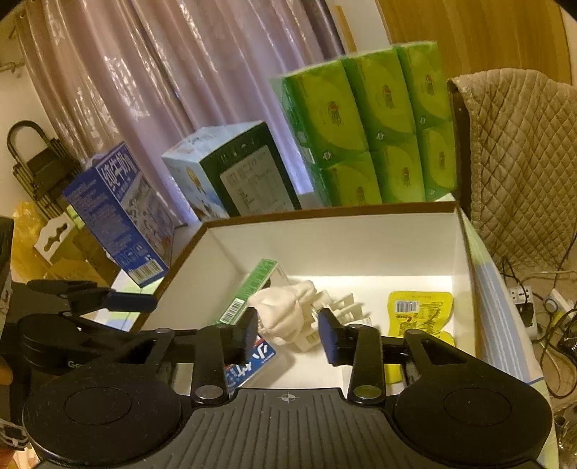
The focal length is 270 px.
Operator: Is it the dark blue milk carton located at x=119, y=213 or the box stand green tissue packs located at x=371, y=123 that's closer to the camera?
Robot: the box stand green tissue packs
Operator: What depth would a depth sensor at the camera report for point x=81, y=141? A rough figure will do. Spell it out.
Robot: one hundred twenty-nine centimetres
Operator: How far is point x=123, y=135 from me, looking through this camera? A rough figure will do. Spell it out.
Robot: one hundred twenty-five centimetres
Operator: does point x=427, y=162 exceed 30 centimetres in distance from the camera
Robot: yes
Operator: Check whether the distance from the camera to point x=100, y=158 is below 80 centimetres.
Robot: yes
Operator: Is point x=148, y=166 more remote from the camera than point x=308, y=239?
Robot: yes
Operator: What's the 3D distance the dark blue milk carton located at x=119, y=213 to the box stand green tissue packs located at x=371, y=123? A rough figure will do. Spell it out.
Robot: forty-five centimetres
